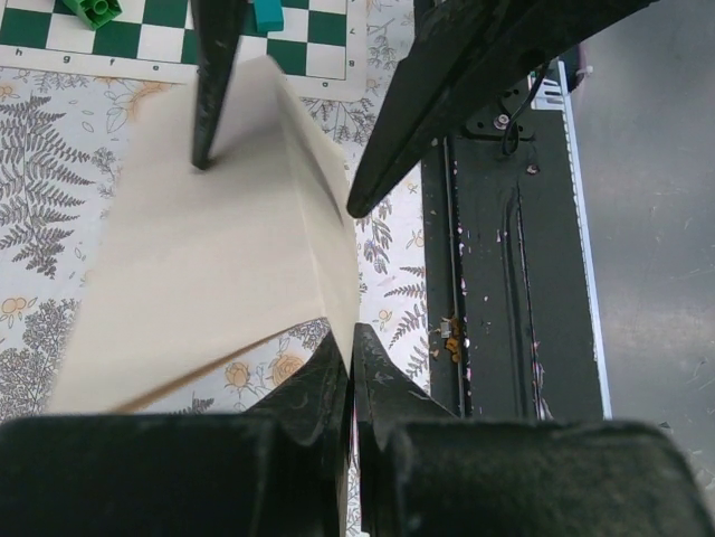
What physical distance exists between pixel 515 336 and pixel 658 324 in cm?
14.3

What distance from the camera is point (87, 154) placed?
39.5cm

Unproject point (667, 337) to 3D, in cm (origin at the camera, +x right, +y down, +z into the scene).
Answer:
(28.5, 6.3, 43.6)

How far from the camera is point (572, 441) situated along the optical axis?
32mm

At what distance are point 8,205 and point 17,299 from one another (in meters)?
0.077

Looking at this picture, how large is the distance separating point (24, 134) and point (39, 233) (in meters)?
0.087

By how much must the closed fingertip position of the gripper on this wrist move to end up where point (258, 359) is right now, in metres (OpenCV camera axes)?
(-0.076, 0.051, 0.228)

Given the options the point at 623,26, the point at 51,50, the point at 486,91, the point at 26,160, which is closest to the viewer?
the point at 486,91

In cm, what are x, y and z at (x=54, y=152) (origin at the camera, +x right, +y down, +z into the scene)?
(-24.8, -9.4, 39.1)

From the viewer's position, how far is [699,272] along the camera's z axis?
1.508ft

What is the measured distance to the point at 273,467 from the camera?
3.8 cm

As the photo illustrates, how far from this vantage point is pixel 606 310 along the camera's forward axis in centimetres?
43.3

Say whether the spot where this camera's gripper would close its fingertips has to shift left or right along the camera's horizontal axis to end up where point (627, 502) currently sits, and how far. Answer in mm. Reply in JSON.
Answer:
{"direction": "right", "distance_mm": 19}

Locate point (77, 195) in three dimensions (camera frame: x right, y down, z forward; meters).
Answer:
(-0.225, -0.059, 0.386)

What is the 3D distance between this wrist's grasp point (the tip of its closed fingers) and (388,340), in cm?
25.3

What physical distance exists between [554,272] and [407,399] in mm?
388

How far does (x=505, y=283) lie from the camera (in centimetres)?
42.5

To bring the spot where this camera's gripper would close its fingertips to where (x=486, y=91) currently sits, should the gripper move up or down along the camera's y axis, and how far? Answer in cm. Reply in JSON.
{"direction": "up", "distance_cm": 6.9}

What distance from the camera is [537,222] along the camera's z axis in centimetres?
44.4

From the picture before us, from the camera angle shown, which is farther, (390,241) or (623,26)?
(623,26)

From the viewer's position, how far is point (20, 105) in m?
0.396

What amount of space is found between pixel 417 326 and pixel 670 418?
0.242 meters

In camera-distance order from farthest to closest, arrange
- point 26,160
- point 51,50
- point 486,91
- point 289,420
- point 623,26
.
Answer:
point 623,26 > point 51,50 > point 26,160 > point 486,91 > point 289,420

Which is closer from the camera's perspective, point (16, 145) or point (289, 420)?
point (289, 420)

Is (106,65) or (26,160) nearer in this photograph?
(26,160)

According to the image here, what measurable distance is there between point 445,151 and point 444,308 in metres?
0.153

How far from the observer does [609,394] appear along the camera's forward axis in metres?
0.413
